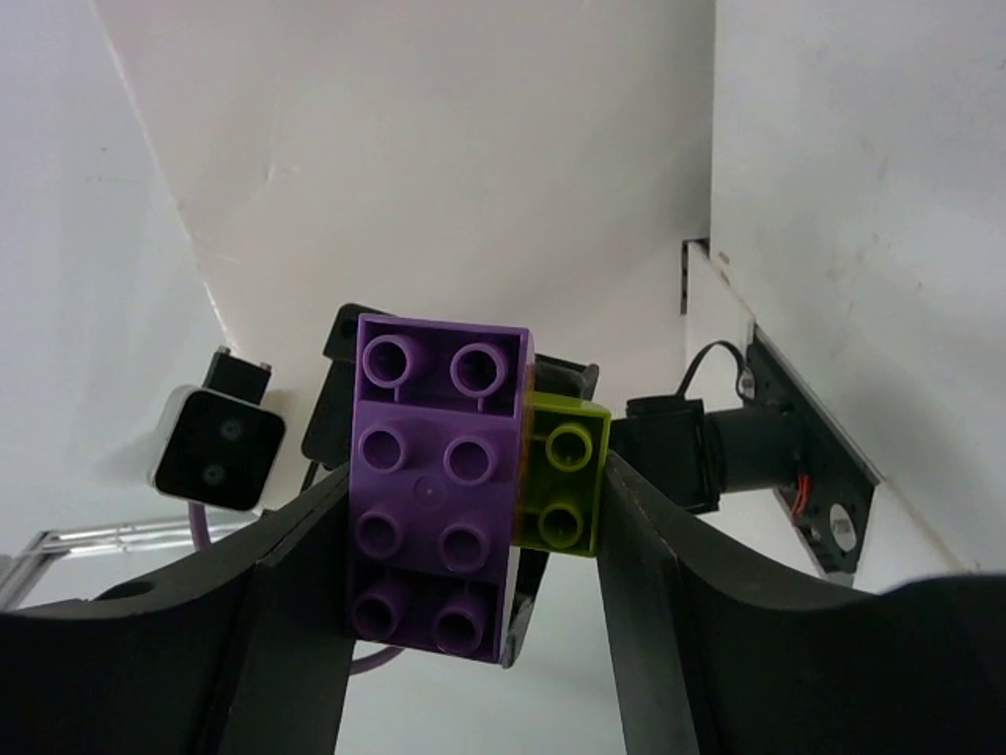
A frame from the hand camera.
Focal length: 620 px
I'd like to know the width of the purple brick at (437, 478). 3.1 cm or so.
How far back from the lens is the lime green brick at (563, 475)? Maybe 13.0 cm.
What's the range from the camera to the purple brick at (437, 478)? Close to 11.2 cm.
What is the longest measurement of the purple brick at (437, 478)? It comes to about 6.1 cm.
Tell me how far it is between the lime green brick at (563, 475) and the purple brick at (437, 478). Estimated: 3.0 cm.
